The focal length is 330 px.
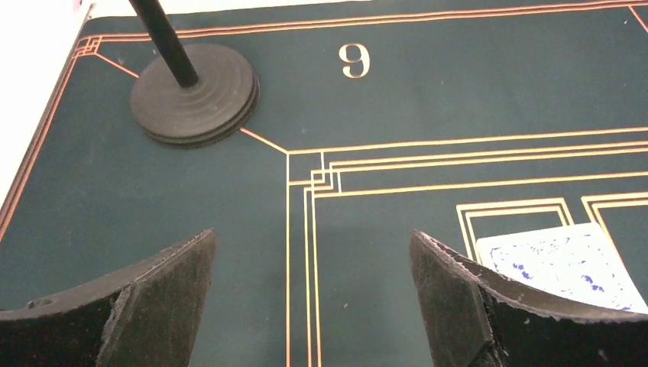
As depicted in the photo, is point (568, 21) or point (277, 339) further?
point (568, 21)

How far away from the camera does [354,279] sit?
0.214 metres

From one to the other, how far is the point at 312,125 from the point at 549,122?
19.5 cm

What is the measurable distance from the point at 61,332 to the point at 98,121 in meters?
0.282

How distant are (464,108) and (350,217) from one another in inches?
5.53

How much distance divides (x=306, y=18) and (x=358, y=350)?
309mm

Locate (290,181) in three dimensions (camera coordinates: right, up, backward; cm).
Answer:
(-2.9, 0.4, -25.0)

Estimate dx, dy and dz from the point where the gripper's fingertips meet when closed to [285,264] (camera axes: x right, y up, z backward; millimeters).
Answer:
(-21, -29, -72)

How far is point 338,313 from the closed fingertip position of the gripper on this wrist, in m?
0.081

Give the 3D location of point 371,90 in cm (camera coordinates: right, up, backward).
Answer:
(3.8, 8.4, -29.0)

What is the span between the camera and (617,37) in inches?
12.20

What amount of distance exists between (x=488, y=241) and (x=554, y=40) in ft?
0.742

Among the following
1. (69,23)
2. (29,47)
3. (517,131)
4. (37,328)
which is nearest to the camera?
(37,328)

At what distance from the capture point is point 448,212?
23.4cm

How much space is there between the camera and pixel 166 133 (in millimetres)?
259

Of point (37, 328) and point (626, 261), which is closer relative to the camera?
point (37, 328)

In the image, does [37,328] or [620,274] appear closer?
[37,328]

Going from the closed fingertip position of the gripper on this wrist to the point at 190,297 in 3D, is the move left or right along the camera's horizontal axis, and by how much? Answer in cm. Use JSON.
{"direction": "left", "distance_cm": 4.3}

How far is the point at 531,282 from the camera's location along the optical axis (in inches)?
8.22

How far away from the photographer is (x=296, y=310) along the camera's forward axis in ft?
0.679

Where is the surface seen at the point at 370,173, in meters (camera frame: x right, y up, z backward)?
(0.032, 0.010, -0.252)

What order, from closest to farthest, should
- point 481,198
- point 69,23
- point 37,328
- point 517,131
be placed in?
point 37,328 < point 481,198 < point 517,131 < point 69,23

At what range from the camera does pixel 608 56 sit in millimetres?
299

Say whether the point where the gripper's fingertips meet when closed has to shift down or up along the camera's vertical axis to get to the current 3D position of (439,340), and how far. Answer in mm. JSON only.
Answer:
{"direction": "down", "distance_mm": 28}

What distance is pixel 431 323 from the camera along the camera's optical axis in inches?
4.69

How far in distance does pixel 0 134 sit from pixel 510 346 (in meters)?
0.404

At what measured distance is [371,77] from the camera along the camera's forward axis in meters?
0.297
